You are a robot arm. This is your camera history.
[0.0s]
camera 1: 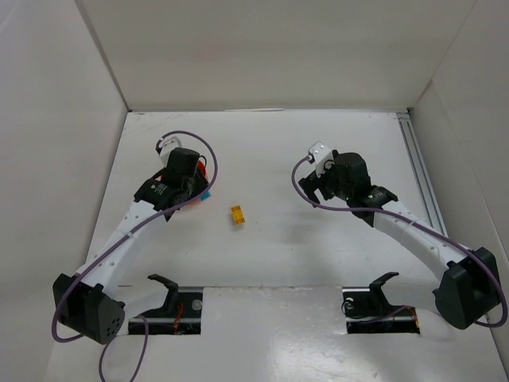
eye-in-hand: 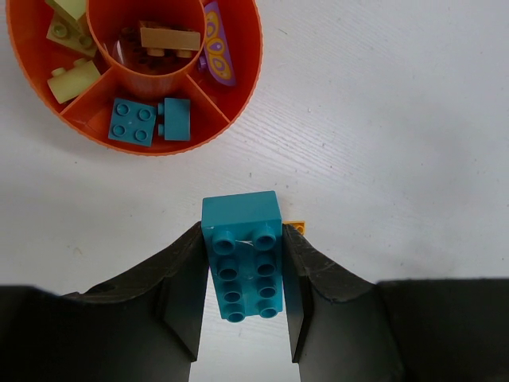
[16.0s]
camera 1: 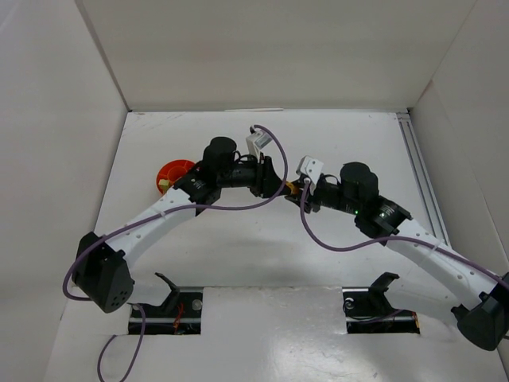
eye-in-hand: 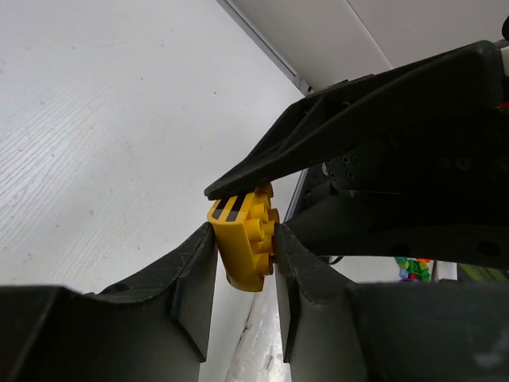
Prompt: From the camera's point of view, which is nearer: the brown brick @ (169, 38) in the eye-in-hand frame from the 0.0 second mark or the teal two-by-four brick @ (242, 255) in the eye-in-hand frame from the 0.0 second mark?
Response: teal two-by-four brick

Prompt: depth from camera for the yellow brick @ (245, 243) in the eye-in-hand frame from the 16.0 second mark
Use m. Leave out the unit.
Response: 0.12

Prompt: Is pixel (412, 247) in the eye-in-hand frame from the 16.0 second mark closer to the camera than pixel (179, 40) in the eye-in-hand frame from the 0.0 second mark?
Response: yes

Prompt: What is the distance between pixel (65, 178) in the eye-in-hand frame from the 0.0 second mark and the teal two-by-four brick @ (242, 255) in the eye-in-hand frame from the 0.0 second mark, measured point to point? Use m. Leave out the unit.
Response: 0.21

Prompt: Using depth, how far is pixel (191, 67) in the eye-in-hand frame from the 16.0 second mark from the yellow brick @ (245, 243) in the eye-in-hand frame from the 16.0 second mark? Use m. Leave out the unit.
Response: 0.43

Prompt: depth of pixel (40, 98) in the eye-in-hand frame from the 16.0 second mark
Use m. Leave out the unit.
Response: 0.33

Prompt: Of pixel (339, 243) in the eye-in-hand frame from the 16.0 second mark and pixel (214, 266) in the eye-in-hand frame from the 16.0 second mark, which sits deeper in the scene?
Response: pixel (339, 243) in the eye-in-hand frame from the 16.0 second mark

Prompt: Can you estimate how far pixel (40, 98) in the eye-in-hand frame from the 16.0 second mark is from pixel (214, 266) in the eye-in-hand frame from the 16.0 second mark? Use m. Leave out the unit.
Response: 0.35

